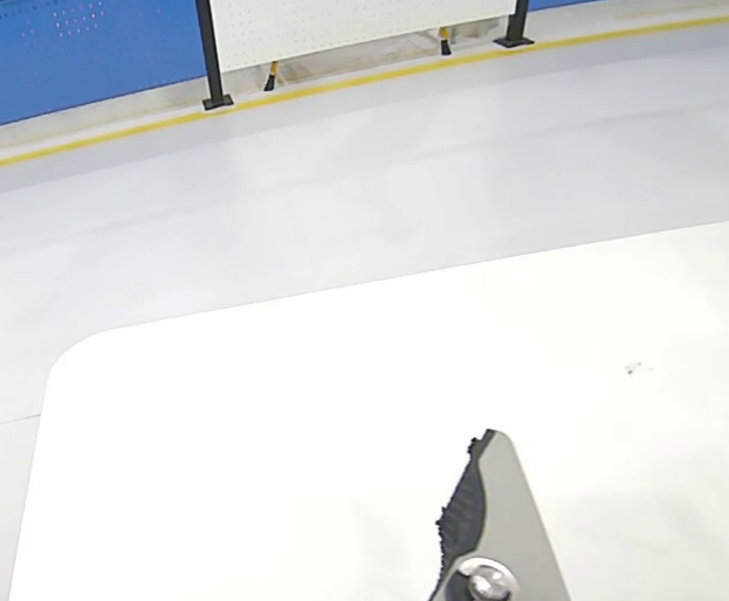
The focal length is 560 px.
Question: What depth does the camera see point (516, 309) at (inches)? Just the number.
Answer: 17.4

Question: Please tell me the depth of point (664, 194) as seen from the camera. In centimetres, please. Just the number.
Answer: 200.8

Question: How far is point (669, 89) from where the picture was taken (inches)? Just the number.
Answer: 104.9

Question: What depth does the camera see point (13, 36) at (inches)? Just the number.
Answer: 90.7

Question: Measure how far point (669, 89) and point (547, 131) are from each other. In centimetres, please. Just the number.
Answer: 62.5

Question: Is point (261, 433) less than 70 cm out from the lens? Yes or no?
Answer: Yes

